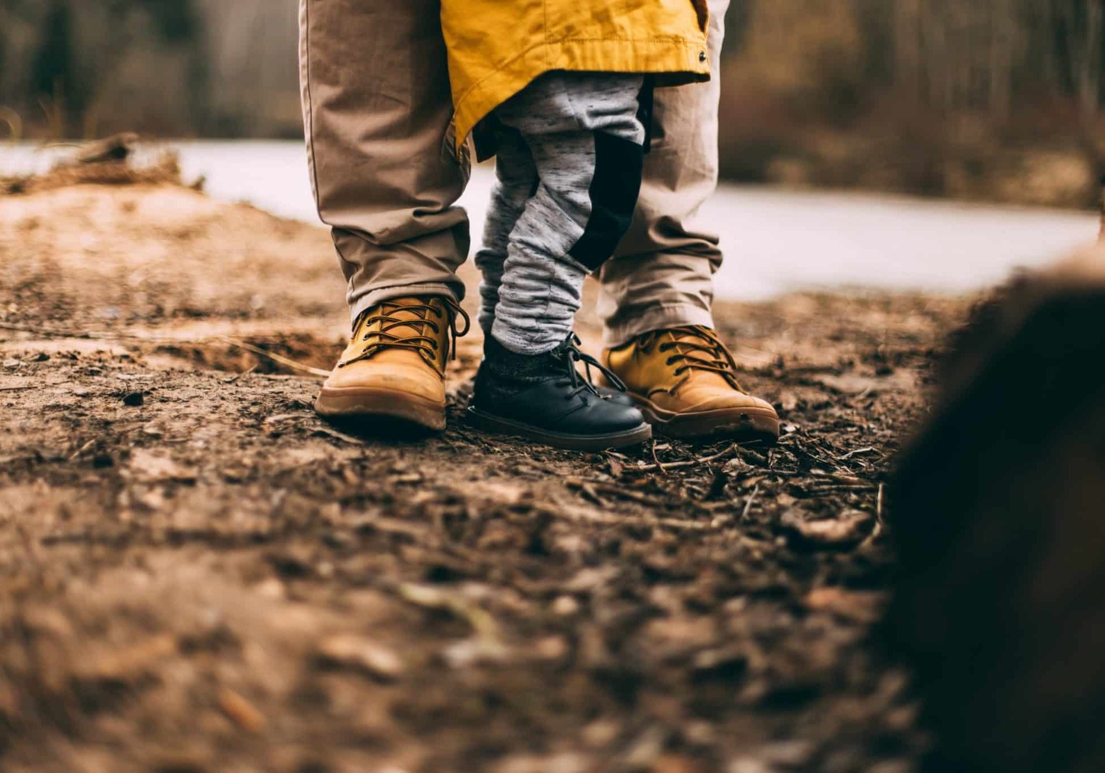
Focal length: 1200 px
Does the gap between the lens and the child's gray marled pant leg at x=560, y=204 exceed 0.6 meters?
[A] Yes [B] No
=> A
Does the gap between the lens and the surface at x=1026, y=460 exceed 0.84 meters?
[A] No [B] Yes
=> A
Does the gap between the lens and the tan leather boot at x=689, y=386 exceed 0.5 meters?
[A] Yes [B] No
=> A
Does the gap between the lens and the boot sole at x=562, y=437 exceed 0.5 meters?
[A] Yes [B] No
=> A
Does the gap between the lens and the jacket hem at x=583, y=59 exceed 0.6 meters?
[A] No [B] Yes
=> B
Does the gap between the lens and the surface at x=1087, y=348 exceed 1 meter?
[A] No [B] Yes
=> A
